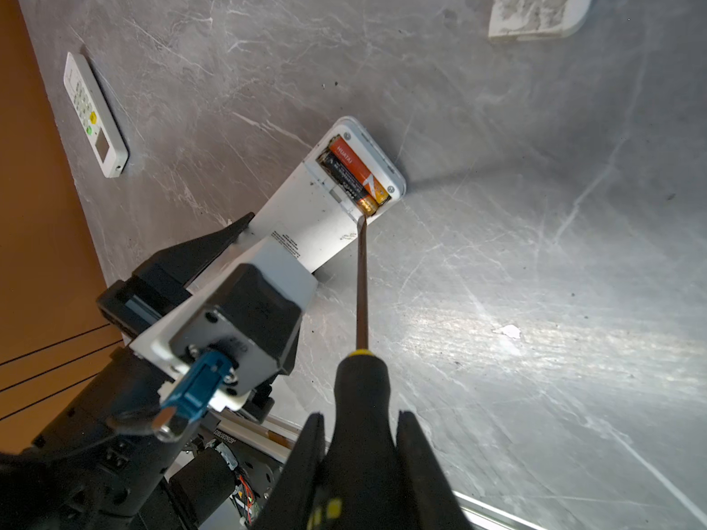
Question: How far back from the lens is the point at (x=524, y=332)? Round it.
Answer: About 0.16 metres

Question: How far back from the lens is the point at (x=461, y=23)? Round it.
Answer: About 0.14 metres

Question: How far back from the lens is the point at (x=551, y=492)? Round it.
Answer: About 0.18 metres

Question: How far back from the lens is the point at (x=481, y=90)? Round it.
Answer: About 0.15 metres

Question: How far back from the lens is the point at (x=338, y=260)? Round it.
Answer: About 0.23 metres

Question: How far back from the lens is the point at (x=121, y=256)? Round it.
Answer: About 0.47 metres

